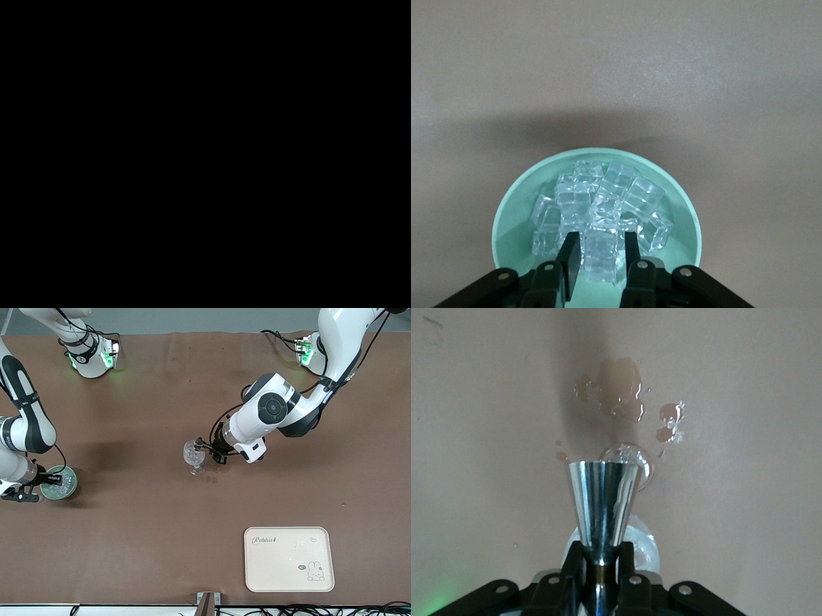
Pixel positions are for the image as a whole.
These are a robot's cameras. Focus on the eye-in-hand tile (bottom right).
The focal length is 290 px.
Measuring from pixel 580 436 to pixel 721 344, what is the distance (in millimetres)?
175

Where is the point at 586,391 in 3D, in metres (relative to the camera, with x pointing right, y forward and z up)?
(-0.032, 0.310, 0.075)

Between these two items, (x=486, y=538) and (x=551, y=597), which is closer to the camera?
(x=551, y=597)

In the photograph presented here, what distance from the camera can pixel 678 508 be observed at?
0.375 metres

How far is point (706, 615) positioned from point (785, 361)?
0.867 ft

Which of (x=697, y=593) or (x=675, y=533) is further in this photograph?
(x=675, y=533)

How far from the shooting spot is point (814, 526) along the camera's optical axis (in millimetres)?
364

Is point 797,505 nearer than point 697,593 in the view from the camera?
No

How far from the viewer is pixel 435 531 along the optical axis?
448 mm

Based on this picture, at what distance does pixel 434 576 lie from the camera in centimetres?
50.7

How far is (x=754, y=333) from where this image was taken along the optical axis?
0.264 meters

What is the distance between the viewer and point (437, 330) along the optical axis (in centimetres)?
29.6

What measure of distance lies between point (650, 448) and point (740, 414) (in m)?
0.102

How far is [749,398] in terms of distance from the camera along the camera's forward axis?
0.965 ft

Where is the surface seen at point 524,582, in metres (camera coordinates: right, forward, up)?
(-0.153, 0.489, -0.202)

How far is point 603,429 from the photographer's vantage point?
330 mm

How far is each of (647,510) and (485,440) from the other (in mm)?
221
